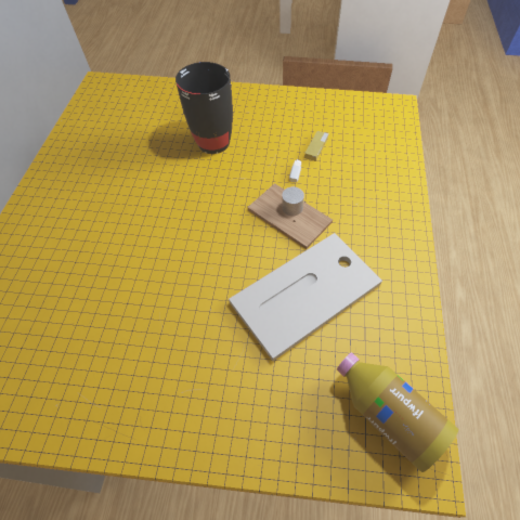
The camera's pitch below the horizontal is 57°.
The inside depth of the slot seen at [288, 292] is 5 millimeters.
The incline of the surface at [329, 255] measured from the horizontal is 0°.
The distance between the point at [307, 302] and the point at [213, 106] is 363 millimeters.
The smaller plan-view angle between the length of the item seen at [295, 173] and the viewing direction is 17°.
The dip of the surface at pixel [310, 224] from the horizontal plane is 0°.
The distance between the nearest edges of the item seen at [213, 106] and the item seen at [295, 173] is 132 millimeters.
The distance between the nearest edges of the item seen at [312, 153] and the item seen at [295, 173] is 20 millimeters.
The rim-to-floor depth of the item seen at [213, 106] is 135 millimeters.
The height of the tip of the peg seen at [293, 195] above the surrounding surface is 32 millimeters.
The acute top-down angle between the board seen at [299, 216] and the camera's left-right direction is 41°.
